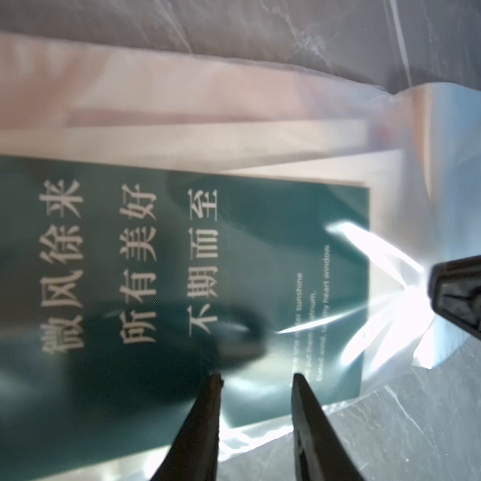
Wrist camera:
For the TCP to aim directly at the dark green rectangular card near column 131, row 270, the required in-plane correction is four centimetres to the left and four centimetres up.
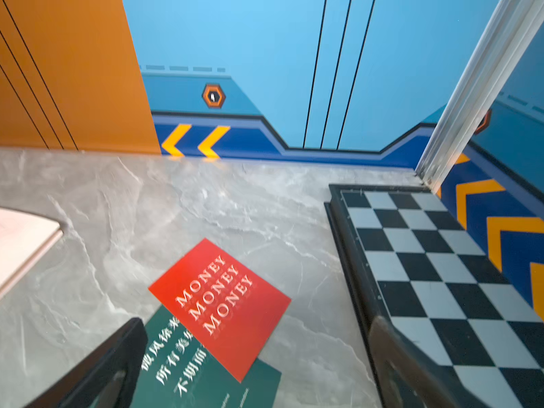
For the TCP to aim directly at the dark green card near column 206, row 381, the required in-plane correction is five centimetres to the left and fourteen centimetres down.
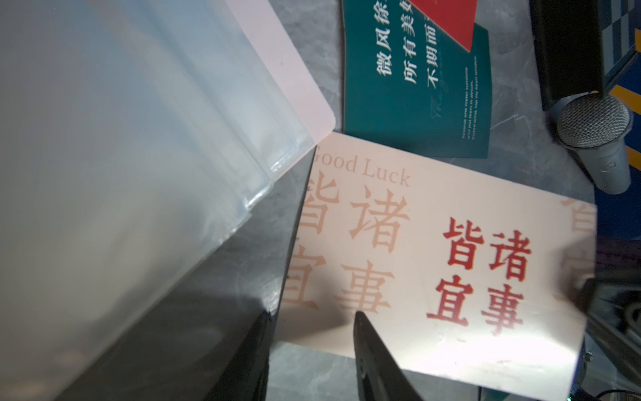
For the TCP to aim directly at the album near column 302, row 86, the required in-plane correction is one centimetre to the left and eight centimetres up.
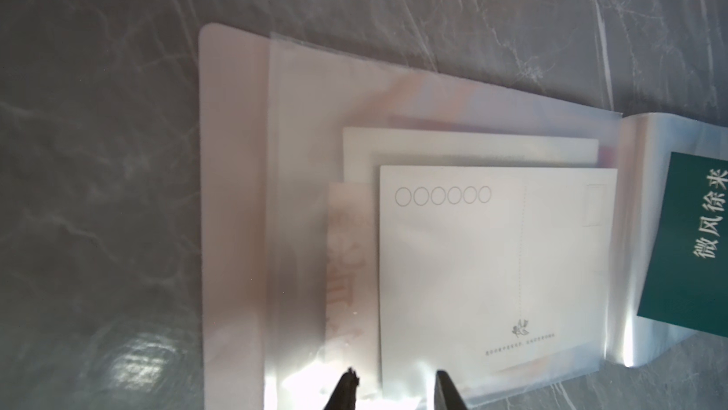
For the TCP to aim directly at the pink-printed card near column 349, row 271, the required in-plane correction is two centimetres to the left and two centimetres up.
